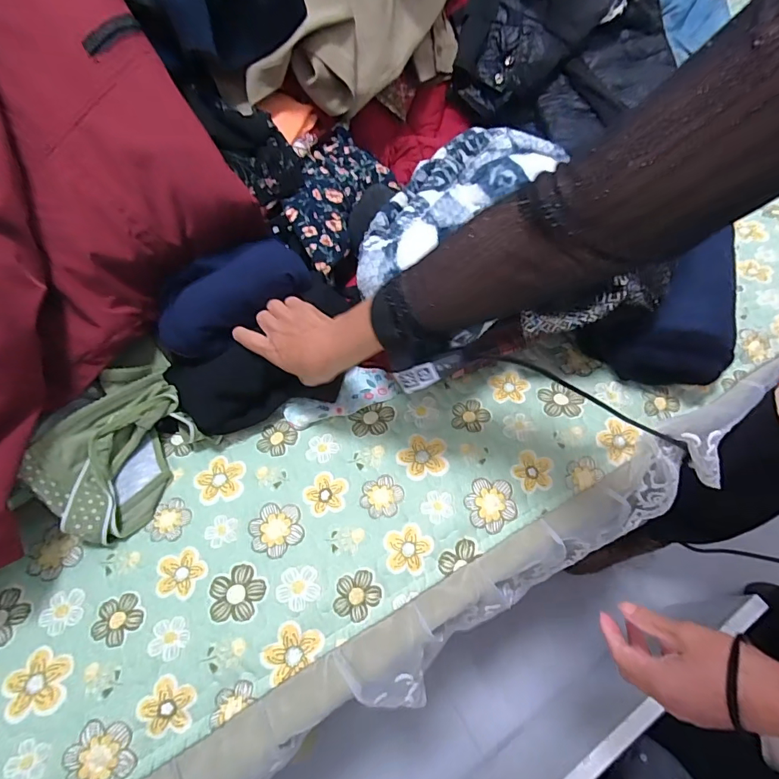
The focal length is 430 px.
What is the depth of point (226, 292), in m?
0.480
